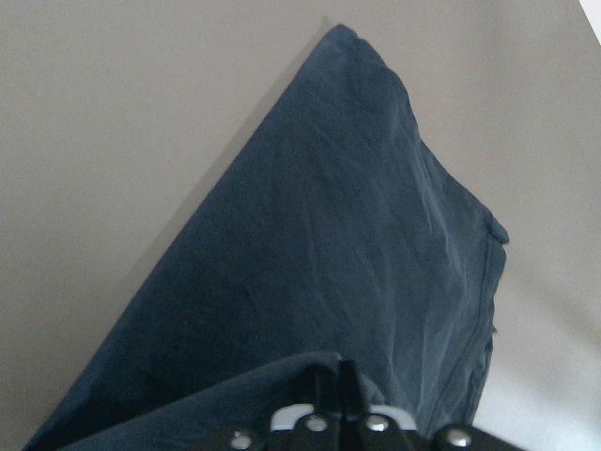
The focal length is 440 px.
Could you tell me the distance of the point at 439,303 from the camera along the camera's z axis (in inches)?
13.83

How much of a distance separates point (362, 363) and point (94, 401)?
0.16m

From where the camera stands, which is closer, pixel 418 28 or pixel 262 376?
pixel 262 376

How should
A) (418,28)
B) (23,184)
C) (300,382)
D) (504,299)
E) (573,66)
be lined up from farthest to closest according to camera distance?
(573,66), (504,299), (418,28), (23,184), (300,382)

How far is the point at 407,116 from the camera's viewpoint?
0.34m

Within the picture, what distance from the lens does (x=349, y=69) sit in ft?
1.02

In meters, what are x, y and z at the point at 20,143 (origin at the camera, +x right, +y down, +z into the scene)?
(-0.126, -0.038, 0.195)

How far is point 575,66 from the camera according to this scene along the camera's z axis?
60.1cm

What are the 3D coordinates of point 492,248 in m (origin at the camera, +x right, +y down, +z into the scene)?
(0.188, 0.020, 0.428)

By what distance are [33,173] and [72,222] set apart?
27mm

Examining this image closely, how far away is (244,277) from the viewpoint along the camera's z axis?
239mm

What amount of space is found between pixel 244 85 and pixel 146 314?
0.14 meters

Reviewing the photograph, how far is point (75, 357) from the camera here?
0.20 metres

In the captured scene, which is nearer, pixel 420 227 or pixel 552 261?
pixel 420 227

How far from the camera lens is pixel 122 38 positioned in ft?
0.73

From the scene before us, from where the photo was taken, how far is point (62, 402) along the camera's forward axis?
0.19 m

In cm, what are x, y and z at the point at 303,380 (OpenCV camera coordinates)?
(0.1, 5.3, 15.3)

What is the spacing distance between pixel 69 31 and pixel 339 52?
0.571 feet

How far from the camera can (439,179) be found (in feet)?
1.23

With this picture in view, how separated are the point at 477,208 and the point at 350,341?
0.21m

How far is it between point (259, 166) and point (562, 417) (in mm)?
510

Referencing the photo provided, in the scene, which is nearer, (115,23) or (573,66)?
(115,23)

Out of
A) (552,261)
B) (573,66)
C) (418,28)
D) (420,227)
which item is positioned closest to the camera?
(420,227)
